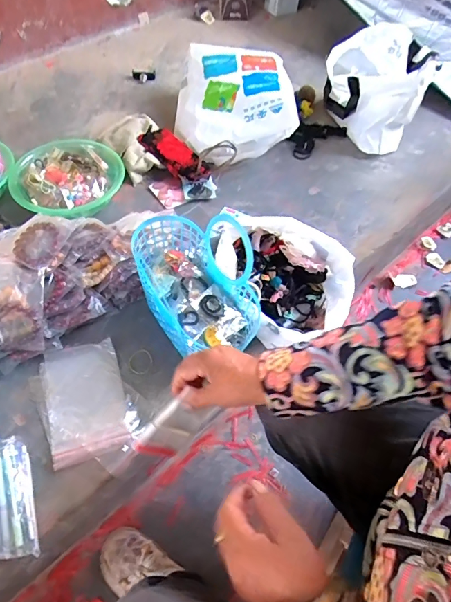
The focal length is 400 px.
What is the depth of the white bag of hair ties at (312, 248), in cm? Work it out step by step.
Edges: (283, 215), (283, 346)
Real span ≈ 24.6 cm
Span in the image = 346 - 215 = 131 px
Depth = focal length × real span / span in the image = 400 × 24.6 / 131 = 75.1 cm
